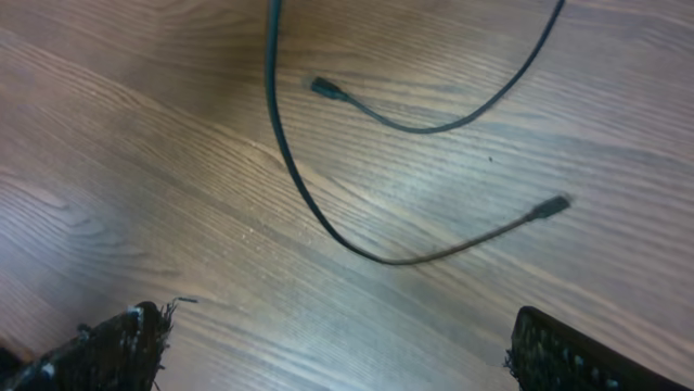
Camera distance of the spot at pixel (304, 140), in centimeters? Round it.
35
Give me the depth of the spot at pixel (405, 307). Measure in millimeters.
318
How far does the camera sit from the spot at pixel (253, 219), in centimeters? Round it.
36
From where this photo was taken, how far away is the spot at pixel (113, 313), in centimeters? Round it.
40
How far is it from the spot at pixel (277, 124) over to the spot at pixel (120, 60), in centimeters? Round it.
23
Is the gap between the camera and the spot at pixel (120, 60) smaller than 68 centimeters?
Yes
